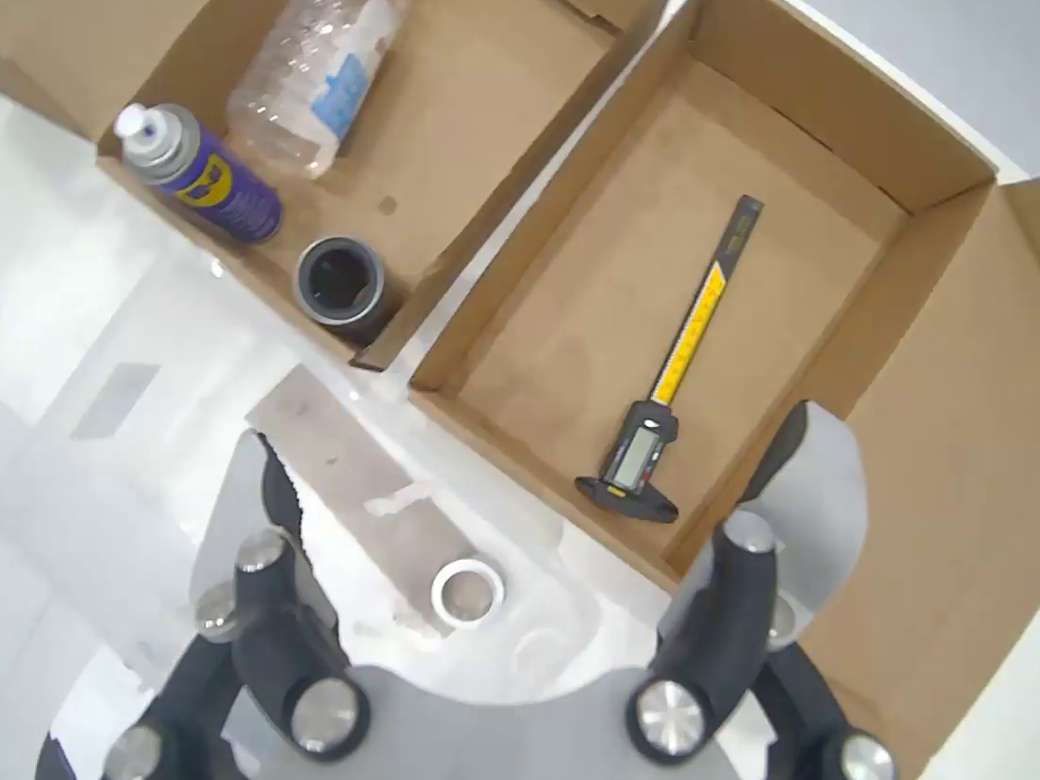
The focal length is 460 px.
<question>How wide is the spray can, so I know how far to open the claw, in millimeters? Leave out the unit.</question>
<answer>41</answer>
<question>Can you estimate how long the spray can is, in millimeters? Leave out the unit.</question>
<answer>105</answer>
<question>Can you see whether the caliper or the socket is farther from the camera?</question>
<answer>caliper</answer>
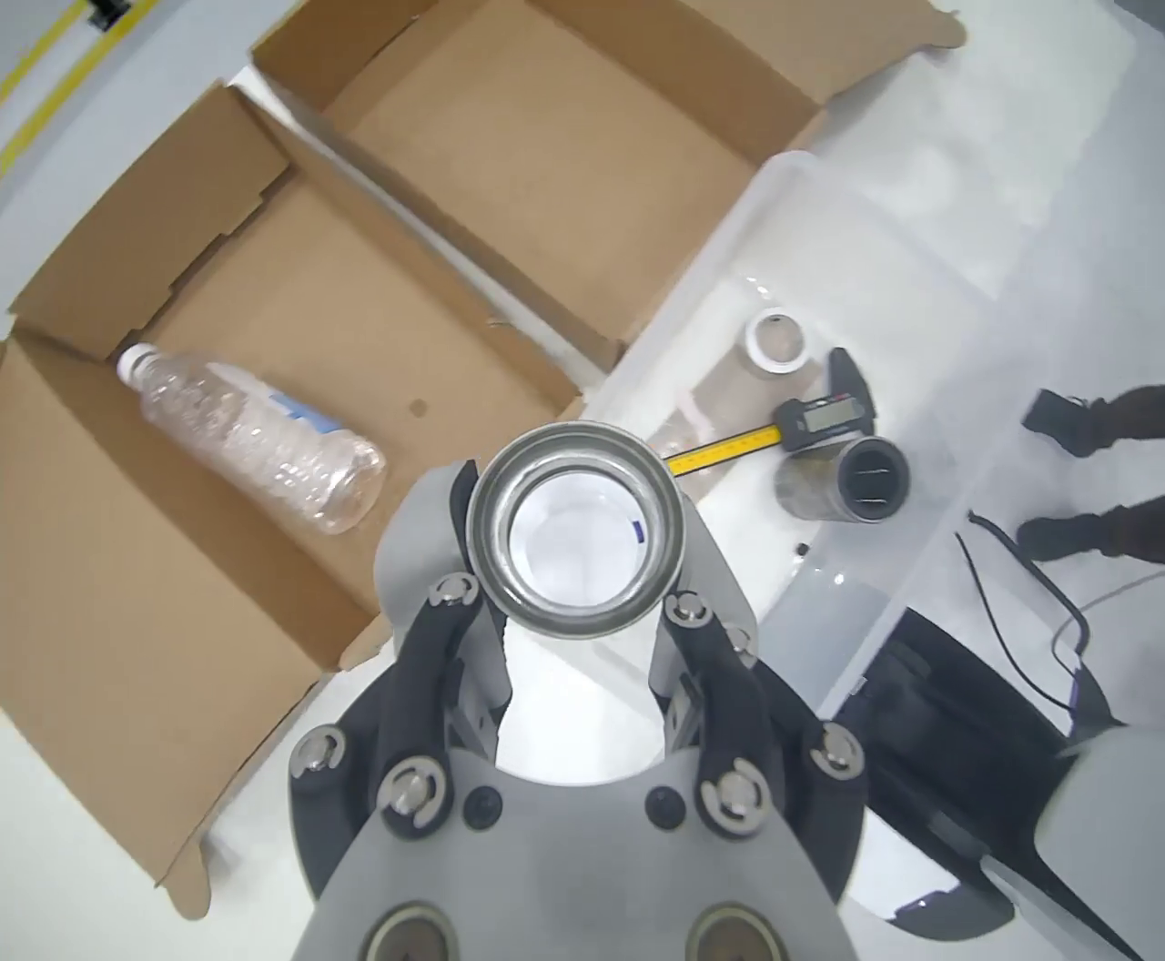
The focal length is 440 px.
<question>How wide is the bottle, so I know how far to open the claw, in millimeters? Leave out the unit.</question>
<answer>63</answer>
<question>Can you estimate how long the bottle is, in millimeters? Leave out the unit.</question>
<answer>189</answer>
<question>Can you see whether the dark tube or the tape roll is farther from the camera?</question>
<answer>tape roll</answer>
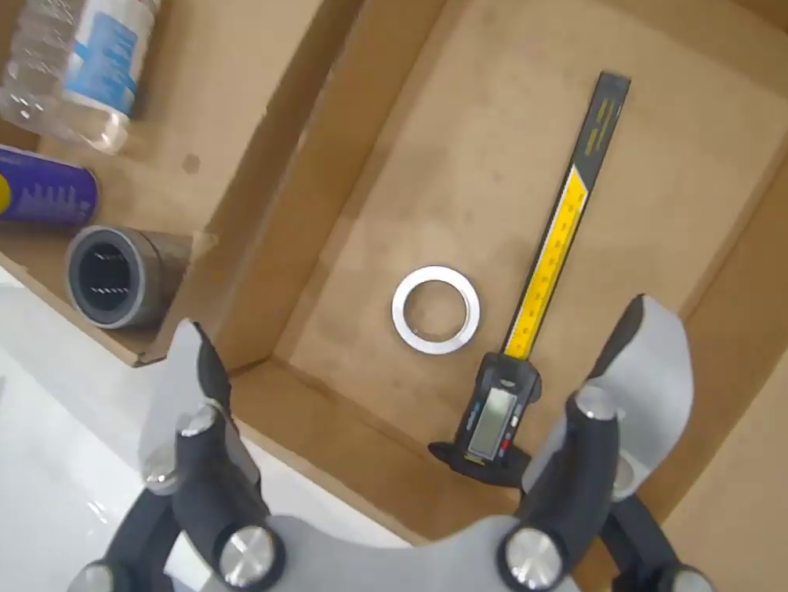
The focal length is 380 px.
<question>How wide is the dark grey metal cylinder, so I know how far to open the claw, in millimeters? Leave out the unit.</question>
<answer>58</answer>
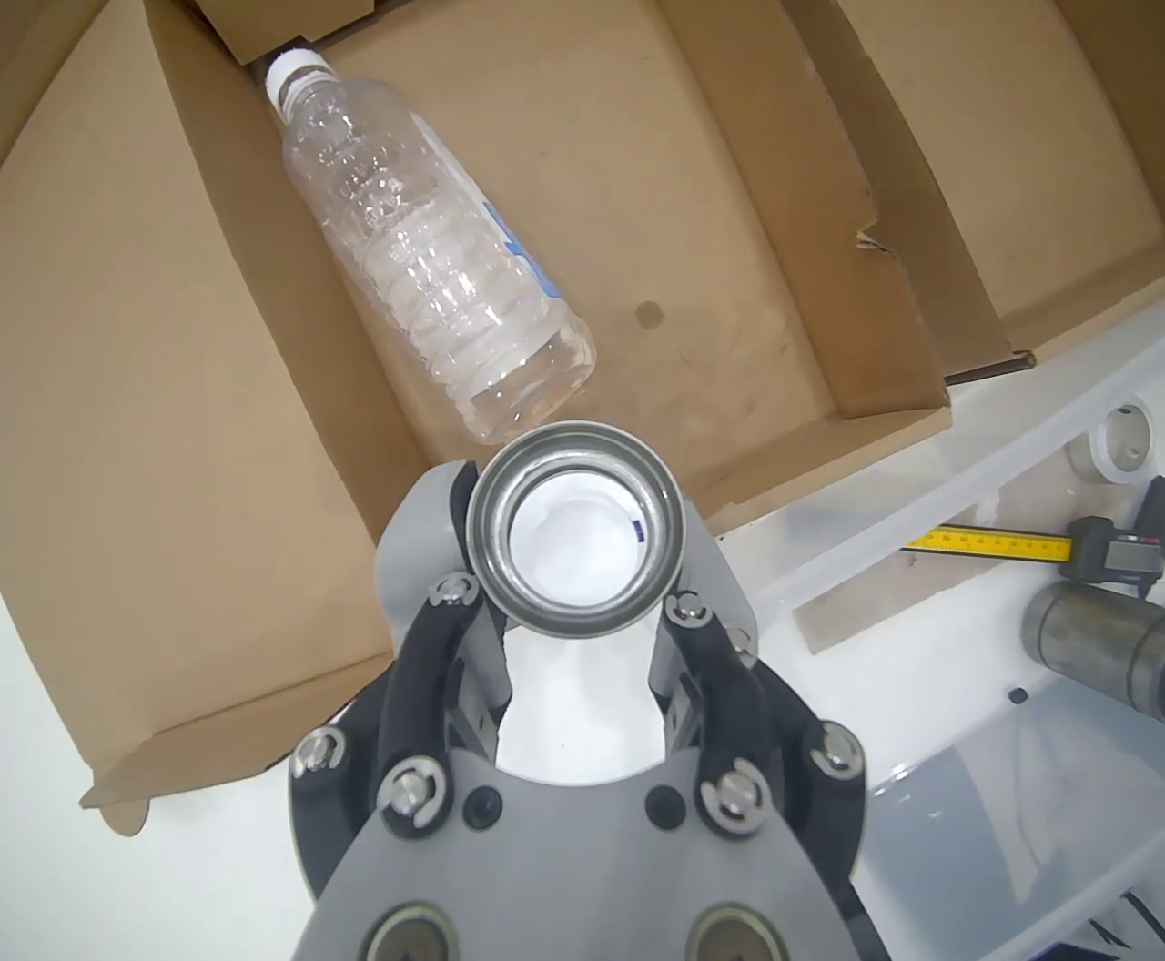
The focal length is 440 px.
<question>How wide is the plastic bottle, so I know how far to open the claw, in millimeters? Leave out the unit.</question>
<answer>60</answer>
